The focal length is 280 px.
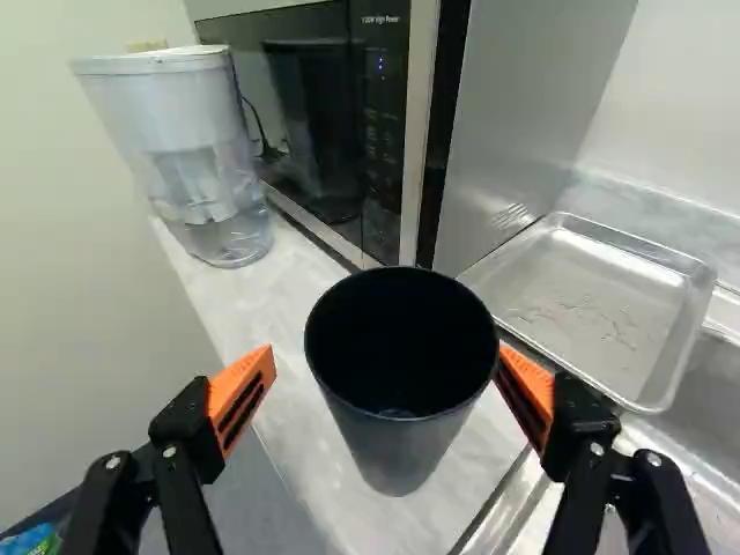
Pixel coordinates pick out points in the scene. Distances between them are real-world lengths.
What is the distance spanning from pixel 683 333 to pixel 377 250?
0.36 m

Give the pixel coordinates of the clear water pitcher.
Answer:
[191, 162]

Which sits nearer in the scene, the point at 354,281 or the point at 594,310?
the point at 354,281

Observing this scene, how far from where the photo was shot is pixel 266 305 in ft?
1.22

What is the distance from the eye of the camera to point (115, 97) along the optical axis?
0.870 feet

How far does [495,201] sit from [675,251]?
0.32 metres

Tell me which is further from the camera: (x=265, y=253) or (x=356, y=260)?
(x=265, y=253)

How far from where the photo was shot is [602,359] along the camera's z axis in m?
0.30

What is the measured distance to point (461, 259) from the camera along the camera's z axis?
1.136 feet

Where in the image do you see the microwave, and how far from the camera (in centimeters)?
(337, 126), 27.2 centimeters

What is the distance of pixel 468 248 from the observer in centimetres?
34.3

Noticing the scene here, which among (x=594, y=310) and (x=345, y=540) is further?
(x=594, y=310)

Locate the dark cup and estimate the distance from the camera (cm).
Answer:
(399, 392), 22.9 cm

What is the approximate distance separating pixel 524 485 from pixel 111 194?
838 mm

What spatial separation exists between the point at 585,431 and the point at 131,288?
2.985ft

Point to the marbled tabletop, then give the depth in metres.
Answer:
[337,486], 0.224 metres

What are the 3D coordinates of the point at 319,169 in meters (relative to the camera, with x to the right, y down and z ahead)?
(-0.076, -0.149, 0.338)

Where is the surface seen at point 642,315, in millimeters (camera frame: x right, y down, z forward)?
(333, 31, 347)

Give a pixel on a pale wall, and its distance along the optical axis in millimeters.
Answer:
[81, 266], 588 millimeters

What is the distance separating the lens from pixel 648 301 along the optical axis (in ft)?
1.20

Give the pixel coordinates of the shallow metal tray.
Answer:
[602,306]

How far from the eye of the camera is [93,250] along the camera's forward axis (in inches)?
23.10

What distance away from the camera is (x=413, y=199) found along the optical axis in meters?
0.24
